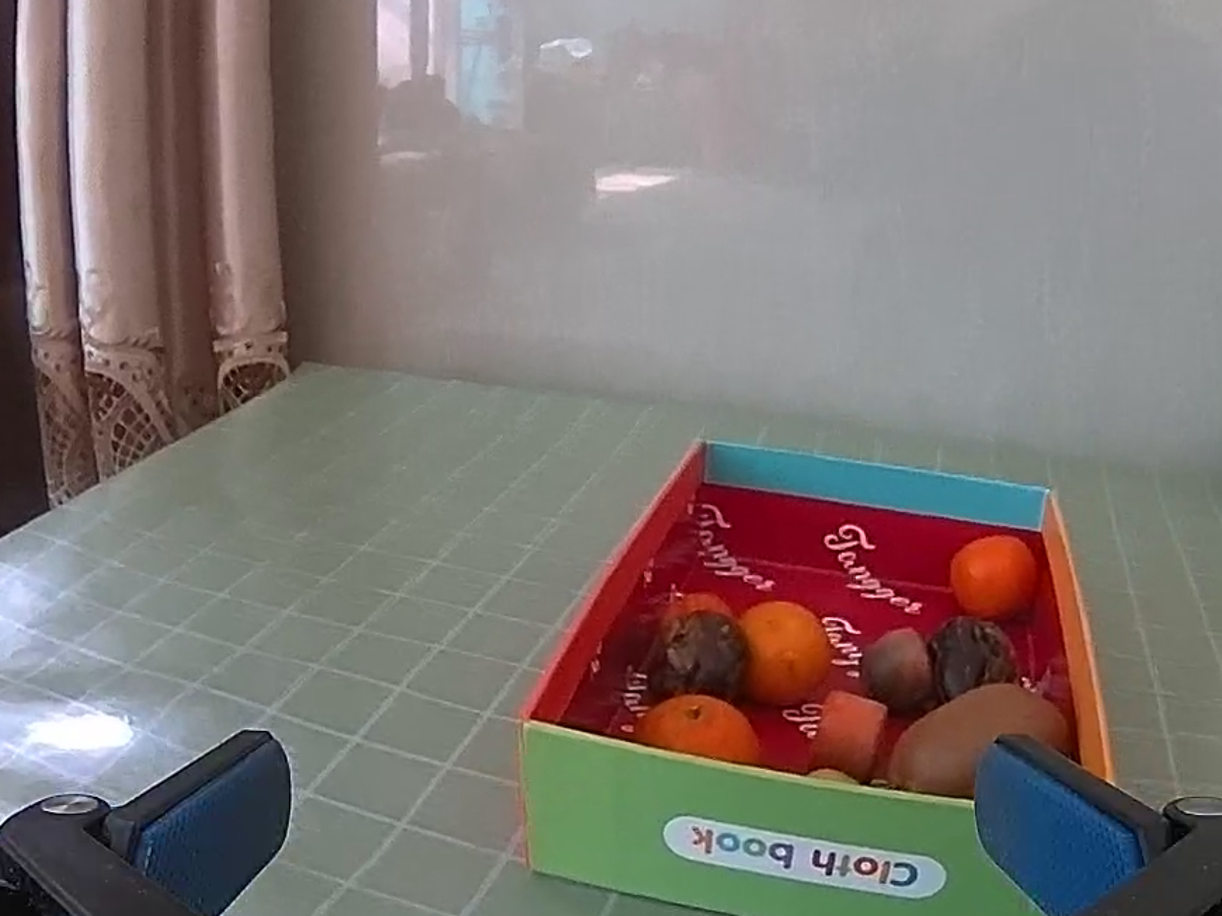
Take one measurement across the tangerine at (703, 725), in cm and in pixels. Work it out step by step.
Physical size ~ 3.6 cm
Endpoints: (642, 715), (757, 735)
Size in the image = sqrt((757 - 642)**2 + (735 - 715)**2) = 117 px
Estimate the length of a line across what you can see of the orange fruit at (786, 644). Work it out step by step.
Physical size ~ 3.8 cm
Endpoints: (782, 601), (792, 704)
Size in the image = sqrt((792 - 782)**2 + (704 - 601)**2) = 103 px
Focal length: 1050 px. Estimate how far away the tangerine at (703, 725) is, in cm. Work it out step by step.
Distance = focal length * physical size / size in the image = 1050 * 3.6 / 117 = 32.3 cm
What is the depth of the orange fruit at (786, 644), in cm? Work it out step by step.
Distance = focal length * physical size / size in the image = 1050 * 3.8 / 103 = 38.7 cm
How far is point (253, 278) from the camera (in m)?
0.76
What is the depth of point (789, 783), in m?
0.26
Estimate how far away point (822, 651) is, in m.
0.38
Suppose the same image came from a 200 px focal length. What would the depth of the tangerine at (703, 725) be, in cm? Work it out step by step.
Distance = focal length * physical size / size in the image = 200 * 3.6 / 117 = 6.2 cm
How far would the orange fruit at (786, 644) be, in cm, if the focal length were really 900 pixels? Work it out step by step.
Distance = focal length * physical size / size in the image = 900 * 3.8 / 103 = 33.2 cm
